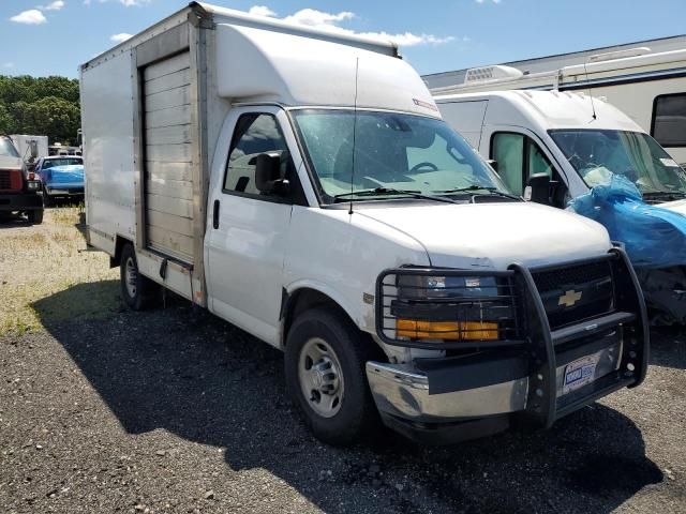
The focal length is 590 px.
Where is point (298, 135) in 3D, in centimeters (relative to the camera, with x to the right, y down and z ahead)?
(-31, -84, 407)

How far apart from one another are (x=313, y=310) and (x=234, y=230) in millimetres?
1150

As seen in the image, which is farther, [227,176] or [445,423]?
[227,176]

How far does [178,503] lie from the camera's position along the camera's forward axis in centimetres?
320

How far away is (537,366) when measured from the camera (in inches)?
120

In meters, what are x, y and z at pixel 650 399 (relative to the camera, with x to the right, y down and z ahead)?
(2.37, 1.11, 4.58)

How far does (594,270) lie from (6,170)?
14.8 meters

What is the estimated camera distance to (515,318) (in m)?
3.05

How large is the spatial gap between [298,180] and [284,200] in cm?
19

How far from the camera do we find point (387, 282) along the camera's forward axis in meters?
3.15

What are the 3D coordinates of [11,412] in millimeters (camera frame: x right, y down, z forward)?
(-2383, 1120, 4258)

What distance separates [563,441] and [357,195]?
2099 mm

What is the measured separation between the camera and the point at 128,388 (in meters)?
4.74

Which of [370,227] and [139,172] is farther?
[139,172]

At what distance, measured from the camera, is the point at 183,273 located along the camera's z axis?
5367 mm

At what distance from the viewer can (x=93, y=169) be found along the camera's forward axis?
7.85 m

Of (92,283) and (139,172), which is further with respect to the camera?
(92,283)

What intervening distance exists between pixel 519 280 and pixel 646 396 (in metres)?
2.40

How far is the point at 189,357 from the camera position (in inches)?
214

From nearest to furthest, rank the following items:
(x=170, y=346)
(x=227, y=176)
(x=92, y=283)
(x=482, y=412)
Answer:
1. (x=482, y=412)
2. (x=227, y=176)
3. (x=170, y=346)
4. (x=92, y=283)

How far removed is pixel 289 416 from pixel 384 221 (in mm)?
1698

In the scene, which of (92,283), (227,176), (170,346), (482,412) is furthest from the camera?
(92,283)

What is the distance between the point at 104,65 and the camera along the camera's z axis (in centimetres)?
700
